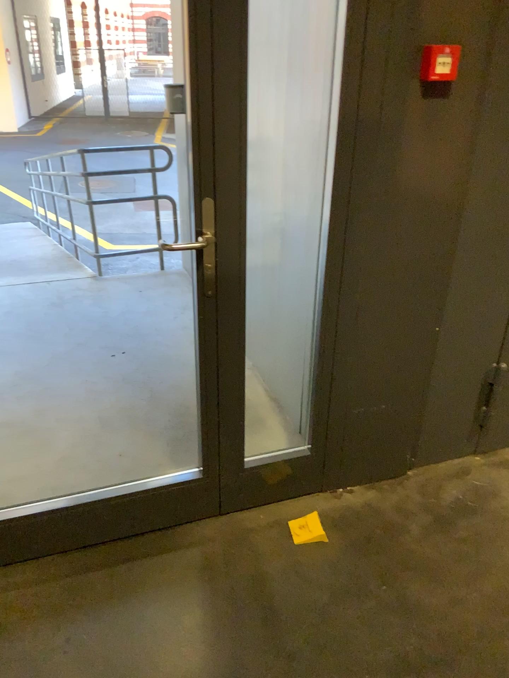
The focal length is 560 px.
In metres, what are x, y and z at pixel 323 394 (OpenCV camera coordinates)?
(0.24, 0.22, 1.96)

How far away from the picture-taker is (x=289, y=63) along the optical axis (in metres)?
2.00

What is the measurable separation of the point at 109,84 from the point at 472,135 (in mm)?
2448

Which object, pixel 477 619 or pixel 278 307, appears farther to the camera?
pixel 278 307

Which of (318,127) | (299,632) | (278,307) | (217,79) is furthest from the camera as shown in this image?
(278,307)

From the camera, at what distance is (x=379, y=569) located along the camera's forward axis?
1.85 meters

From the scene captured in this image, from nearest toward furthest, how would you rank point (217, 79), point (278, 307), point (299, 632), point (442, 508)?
point (217, 79), point (299, 632), point (442, 508), point (278, 307)

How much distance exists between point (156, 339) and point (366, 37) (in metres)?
2.15

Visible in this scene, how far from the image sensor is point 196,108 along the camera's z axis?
4.70 feet

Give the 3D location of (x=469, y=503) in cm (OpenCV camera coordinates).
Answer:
(81, 65, 213)

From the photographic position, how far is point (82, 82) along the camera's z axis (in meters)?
3.36

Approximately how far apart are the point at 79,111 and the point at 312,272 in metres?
2.12

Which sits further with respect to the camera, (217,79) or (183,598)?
(183,598)

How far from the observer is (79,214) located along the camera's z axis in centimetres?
351

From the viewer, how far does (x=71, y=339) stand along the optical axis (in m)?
3.23

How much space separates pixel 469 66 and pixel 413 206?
412mm

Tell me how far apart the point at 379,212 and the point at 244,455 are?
97 cm

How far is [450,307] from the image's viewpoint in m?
2.01

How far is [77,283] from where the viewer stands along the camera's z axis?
3.86 meters

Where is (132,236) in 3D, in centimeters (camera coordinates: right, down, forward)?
(-82, -65, 381)

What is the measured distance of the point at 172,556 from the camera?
187cm

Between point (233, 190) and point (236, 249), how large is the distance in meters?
0.17

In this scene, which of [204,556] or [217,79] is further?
[204,556]
